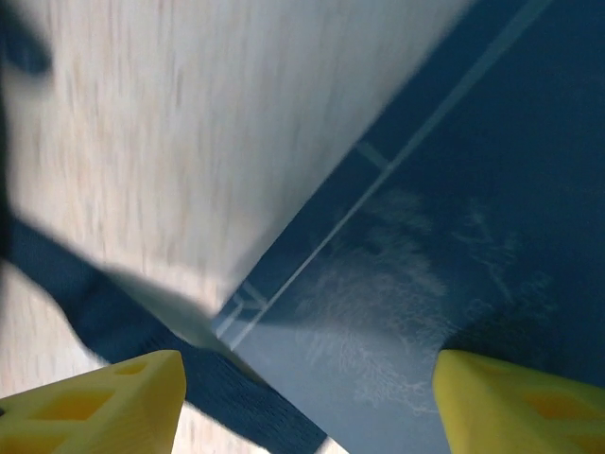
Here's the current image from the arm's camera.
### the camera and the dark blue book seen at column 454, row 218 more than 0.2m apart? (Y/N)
N

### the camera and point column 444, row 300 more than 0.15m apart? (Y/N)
N

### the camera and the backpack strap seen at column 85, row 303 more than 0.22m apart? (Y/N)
N

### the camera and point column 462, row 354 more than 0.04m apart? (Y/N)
Y

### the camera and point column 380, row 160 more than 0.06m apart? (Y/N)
Y

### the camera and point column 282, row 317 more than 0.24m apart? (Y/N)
N

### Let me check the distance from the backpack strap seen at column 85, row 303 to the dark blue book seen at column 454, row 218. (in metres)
0.130m

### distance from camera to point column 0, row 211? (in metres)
0.140m

